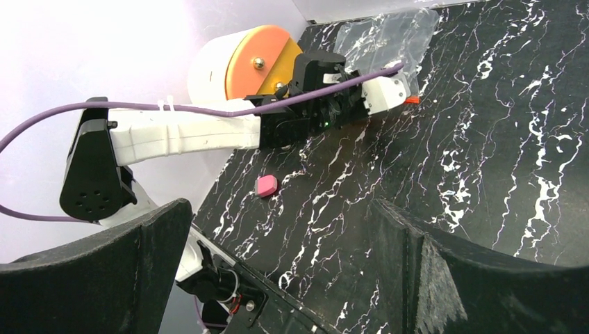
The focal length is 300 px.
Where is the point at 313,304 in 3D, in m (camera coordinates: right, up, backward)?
(0.032, -0.230, -0.516)

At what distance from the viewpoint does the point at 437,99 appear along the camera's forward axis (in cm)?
56.5

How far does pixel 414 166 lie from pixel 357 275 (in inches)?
8.36

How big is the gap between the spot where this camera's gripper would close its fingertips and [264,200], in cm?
55.7

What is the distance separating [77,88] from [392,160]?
2.155ft

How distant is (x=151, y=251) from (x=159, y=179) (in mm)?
751

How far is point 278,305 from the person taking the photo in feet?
1.82

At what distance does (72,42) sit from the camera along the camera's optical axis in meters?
0.60

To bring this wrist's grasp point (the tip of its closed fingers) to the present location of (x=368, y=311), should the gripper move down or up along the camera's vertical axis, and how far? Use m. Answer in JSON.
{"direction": "down", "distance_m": 0.199}

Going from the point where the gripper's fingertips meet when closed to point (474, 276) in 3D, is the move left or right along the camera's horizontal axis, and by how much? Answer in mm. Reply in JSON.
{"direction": "right", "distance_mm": 47}

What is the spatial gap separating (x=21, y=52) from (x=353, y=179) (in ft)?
2.18

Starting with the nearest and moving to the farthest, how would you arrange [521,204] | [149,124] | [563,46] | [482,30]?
[149,124], [521,204], [563,46], [482,30]

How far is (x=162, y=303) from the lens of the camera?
0.12 metres

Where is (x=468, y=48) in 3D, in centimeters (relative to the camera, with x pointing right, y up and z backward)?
(33.7, 23.6, -57.9)

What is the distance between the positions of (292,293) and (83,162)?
1.297 feet

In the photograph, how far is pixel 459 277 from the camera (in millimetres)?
70

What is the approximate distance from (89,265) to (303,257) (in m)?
0.52

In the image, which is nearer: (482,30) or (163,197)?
(482,30)

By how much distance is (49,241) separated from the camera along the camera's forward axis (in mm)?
652

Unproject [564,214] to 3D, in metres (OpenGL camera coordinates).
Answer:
(0.344, -0.057, -0.380)

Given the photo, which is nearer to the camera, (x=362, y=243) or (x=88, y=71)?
(x=362, y=243)

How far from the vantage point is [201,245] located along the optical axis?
0.56 meters

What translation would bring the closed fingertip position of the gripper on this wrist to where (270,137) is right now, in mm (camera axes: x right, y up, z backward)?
(-26, 63, -273)

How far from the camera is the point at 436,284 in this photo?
8.1cm

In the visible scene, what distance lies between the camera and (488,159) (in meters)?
0.46

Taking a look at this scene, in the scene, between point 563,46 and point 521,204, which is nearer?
point 521,204

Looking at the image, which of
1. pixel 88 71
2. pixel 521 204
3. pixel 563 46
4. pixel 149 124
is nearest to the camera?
pixel 149 124
